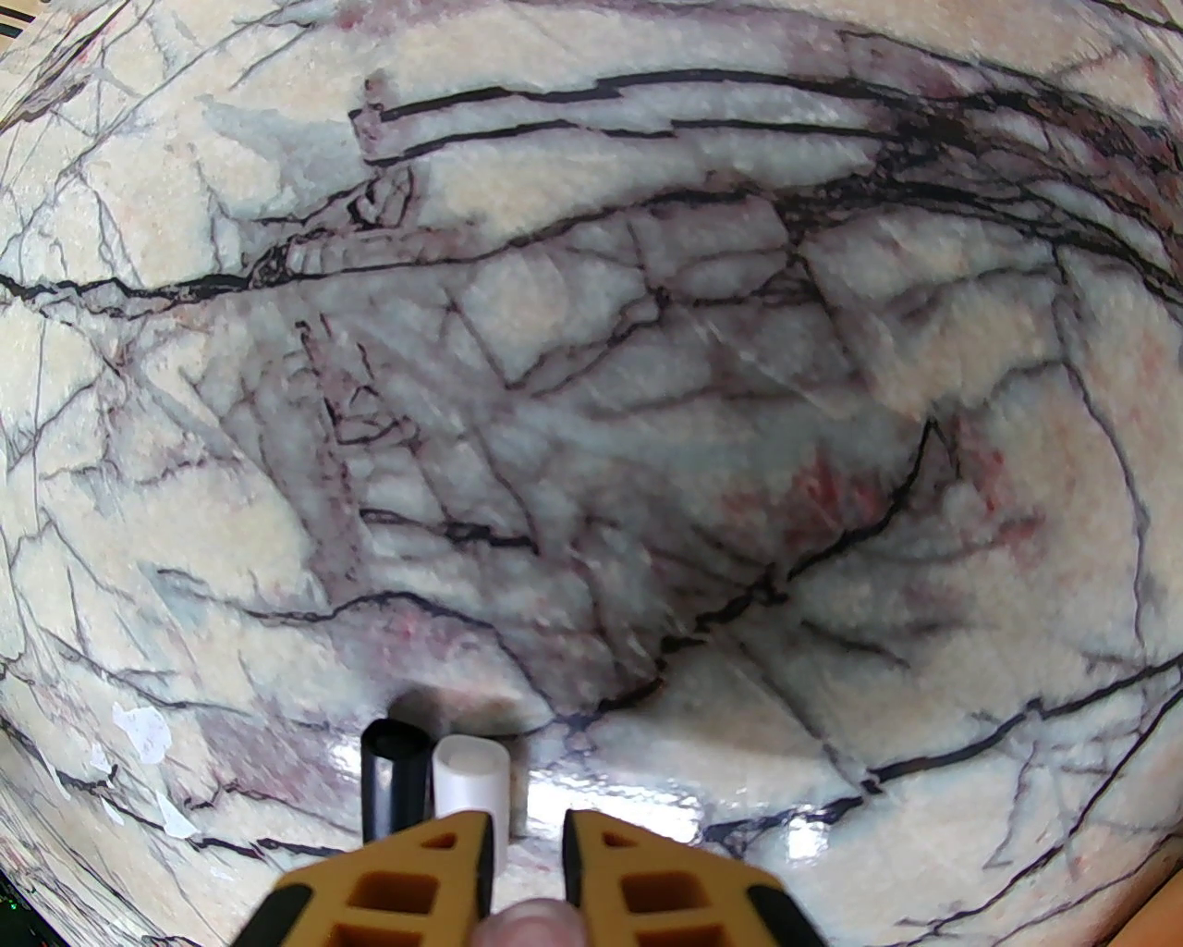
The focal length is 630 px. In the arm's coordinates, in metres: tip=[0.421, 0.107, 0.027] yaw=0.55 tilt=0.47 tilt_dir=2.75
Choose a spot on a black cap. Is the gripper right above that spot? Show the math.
Black cap: at (396, 751)
Where the gripper would land: (583, 719)
Gap right in the image ≈ -0.036 m
Gap up in the image ≈ -0.009 m
Image right, in the arm's axes = (cos(yaw), sin(yaw)) = (cos(0.55), sin(0.55)) = (0.853, 0.523)
Image up, in the arm's axes = (-sin(yaw), cos(yaw)) = (-0.523, 0.853)
Move = gap right × image right + gap up × image up = -0.036 × (0.853, 0.523) + (-0.009) × (-0.523, 0.853) = (-0.026, -0.027) m
Goal = tip + move = (0.421, 0.107) + (-0.026, -0.027) = (0.395, 0.080) m
Distance to move = √((-0.026)² + (-0.027)²) = 0.037 m
Lined up (within 0.02 m)? 0.037 ≥ 0.02, so no
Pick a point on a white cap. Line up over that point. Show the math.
White cap: at (469, 768)
Where the gripper would land: (583, 719)
Gap right in the image ≈ -0.019 m
Gap up in the image ≈ -0.008 m
Image right, in the arm's axes = (cos(yaw), sin(yaw)) = (cos(0.55), sin(0.55)) = (0.853, 0.523)
Image up, in the arm's axes = (-sin(yaw), cos(yaw)) = (-0.523, 0.853)
Move = gap right × image right + gap up × image up = -0.019 × (0.853, 0.523) + (-0.008) × (-0.523, 0.853) = (-0.012, -0.017) m
Goal = tip + move = (0.421, 0.107) + (-0.012, -0.017) = (0.409, 0.090) m
Distance to move = √((-0.012)² + (-0.017)²) = 0.021 m
Lined up already (within 0.02 m)? 0.021 ≥ 0.02, so no
